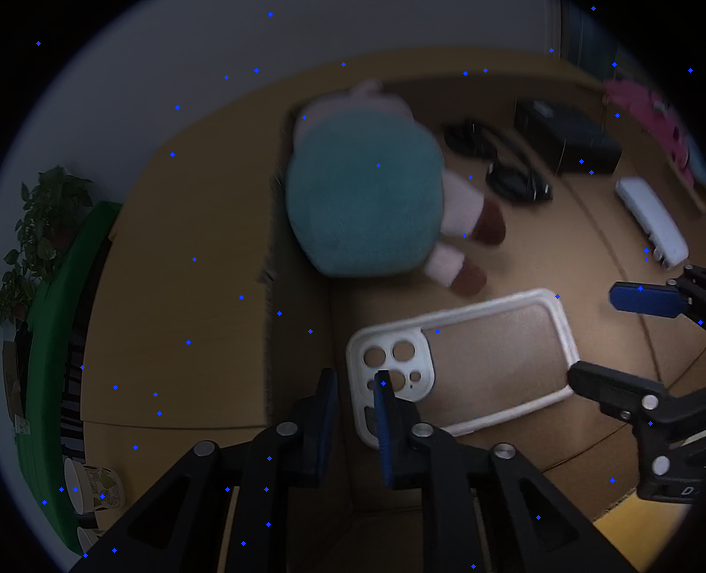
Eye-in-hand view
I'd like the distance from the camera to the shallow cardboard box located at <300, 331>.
0.134 m
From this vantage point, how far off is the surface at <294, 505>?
0.082 m
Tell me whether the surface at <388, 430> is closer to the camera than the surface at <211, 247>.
Yes
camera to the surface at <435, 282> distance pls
0.183 m
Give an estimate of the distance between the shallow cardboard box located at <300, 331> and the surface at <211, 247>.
0.200 m
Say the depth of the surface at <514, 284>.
0.170 m
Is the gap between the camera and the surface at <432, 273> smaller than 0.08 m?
No
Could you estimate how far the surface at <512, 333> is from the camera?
0.157 m
